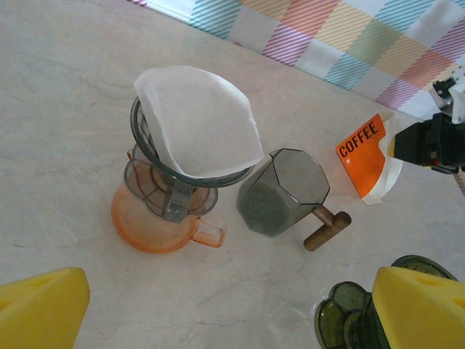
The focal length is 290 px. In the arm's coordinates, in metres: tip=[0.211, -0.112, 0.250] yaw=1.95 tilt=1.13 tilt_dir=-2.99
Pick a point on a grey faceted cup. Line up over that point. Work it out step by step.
Grey faceted cup: at (283, 189)
Going straight down, the gripper lands at: (123, 346)
Error right in the image: about 0.133 m
Error up in the image: about 0.152 m
Image right, in the arm's axes = (cos(yaw), sin(yaw)) = (cos(1.95), sin(1.95)) = (-0.370, 0.929)
Image up, in the arm's axes = (-sin(yaw), cos(yaw)) = (-0.929, -0.370)
Move = error right * image right + error up * image up = 0.133 * (-0.370, 0.929) + 0.152 * (-0.929, -0.370) = (-0.190, 0.067) m
New position = tip + move = (0.211, -0.112) + (-0.190, 0.067) = (0.021, -0.045) m
Length of the move = sqrt((-0.190)^2 + 0.067^2) = 0.201 m
Lined up before moving (within 0.02 m)? 0.201 >= 0.02, so no
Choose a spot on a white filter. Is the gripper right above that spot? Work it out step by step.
White filter: at (192, 120)
Going straight down, the gripper lands at: (123, 346)
Error right in the image: about 0.003 m
Error up in the image: about 0.150 m
Image right, in the arm's axes = (cos(yaw), sin(yaw)) = (cos(1.95), sin(1.95)) = (-0.370, 0.929)
Image up, in the arm's axes = (-sin(yaw), cos(yaw)) = (-0.929, -0.370)
Move = error right * image right + error up * image up = 0.003 * (-0.370, 0.929) + 0.150 * (-0.929, -0.370) = (-0.140, -0.053) m
New position = tip + move = (0.211, -0.112) + (-0.140, -0.053) = (0.071, -0.165) m
Length of the move = sqrt((-0.140)^2 + (-0.053)^2) = 0.150 m
Lined up (within 0.02 m)? 0.150 >= 0.02, so no
